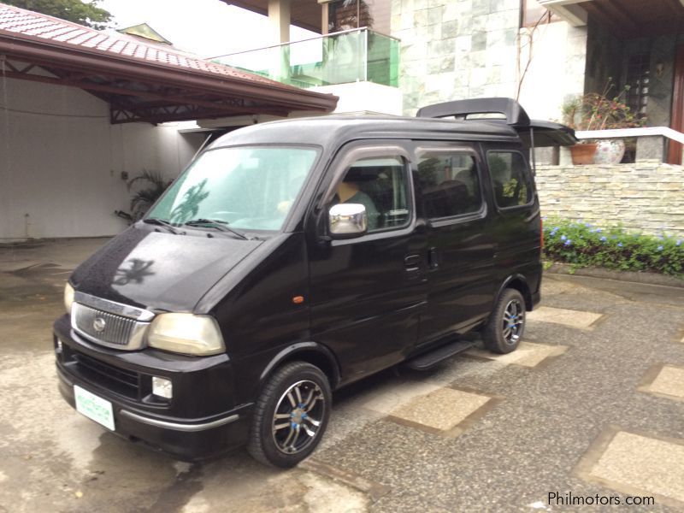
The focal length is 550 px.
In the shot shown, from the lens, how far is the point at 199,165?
4059 mm

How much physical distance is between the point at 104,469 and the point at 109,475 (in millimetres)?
80

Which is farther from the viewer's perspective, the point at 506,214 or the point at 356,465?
the point at 506,214

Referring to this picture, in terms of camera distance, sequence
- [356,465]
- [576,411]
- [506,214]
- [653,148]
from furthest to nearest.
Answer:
[653,148], [506,214], [576,411], [356,465]

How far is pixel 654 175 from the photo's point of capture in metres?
8.52

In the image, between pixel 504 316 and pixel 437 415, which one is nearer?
pixel 437 415

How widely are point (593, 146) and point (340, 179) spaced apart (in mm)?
7418

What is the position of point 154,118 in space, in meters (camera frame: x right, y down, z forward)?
(-4.98, -3.66, 14.55)

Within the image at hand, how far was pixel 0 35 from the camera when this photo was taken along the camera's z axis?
23.1 feet

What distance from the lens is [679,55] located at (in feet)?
38.1

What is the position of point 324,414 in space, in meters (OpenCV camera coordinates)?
(-0.11, 0.98, 3.40)

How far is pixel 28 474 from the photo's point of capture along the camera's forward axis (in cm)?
318

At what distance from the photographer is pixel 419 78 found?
13.4 meters

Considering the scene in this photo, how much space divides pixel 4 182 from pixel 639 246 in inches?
521

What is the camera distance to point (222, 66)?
1320 cm

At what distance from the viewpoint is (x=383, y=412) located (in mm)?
3963

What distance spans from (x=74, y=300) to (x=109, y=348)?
514 mm

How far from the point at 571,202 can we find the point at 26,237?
12.1 meters

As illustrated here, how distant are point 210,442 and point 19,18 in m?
9.73

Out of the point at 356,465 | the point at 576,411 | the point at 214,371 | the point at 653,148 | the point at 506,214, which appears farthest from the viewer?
the point at 653,148

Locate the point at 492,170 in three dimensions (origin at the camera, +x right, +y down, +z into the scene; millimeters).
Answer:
(1343, -765, 4879)

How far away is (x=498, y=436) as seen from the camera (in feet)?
11.7

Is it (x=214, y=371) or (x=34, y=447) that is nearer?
(x=214, y=371)
